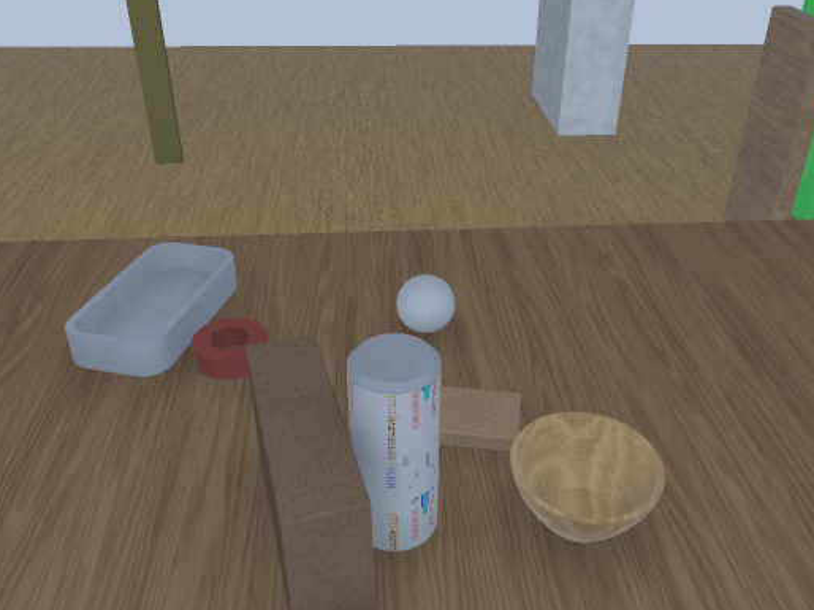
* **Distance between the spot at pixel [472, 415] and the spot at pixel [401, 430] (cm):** 15.3
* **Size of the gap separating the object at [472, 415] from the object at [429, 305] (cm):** 7.1
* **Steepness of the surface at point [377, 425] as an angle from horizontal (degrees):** 90
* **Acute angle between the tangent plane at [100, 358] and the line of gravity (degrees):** 0
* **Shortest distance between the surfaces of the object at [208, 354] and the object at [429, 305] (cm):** 11.2
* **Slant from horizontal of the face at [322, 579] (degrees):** 90
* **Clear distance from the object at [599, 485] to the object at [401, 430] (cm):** 4.5
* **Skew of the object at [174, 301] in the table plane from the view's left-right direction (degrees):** 76
